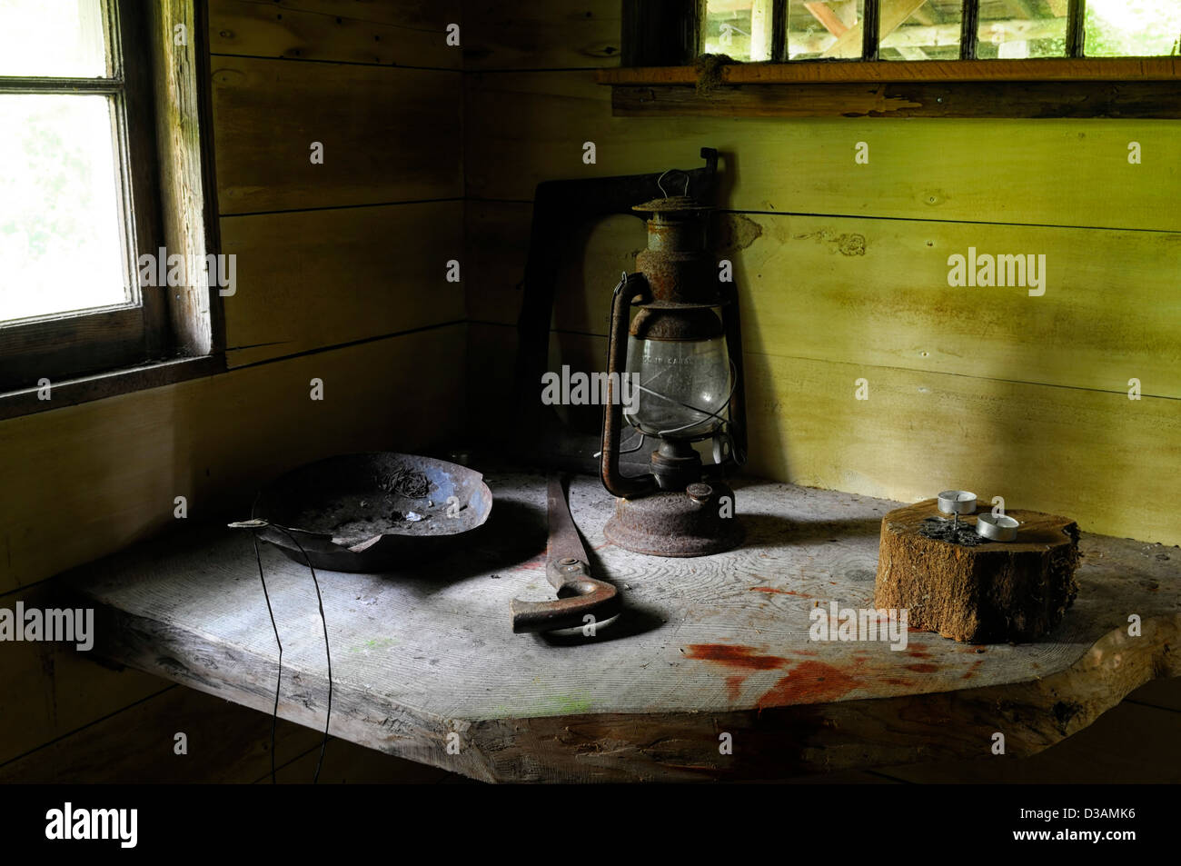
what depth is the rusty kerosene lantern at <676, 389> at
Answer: ~1.52 meters
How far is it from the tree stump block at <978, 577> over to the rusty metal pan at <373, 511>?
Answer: ~0.58 meters
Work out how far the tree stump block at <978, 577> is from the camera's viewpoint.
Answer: ~1.28 meters
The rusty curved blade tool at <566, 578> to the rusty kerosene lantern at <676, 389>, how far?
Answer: ~0.23 meters
